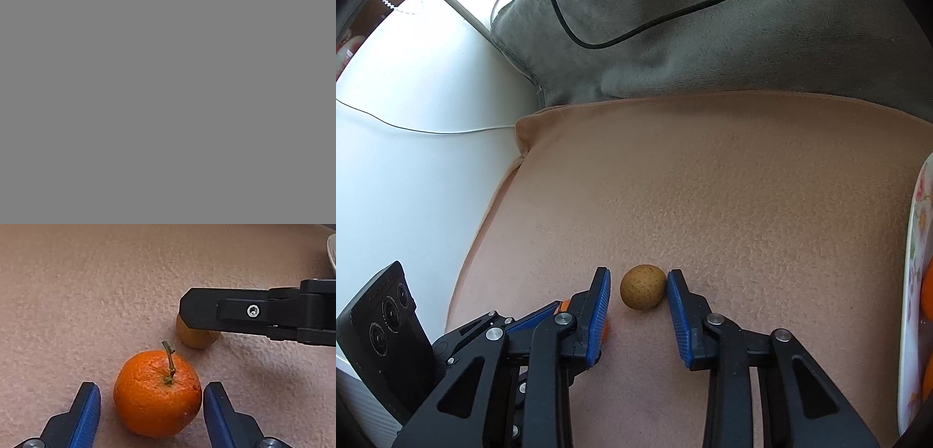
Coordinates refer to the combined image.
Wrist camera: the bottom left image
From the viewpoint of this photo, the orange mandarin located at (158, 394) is 0.108 m away.
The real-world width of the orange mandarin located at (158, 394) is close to 0.035 m.
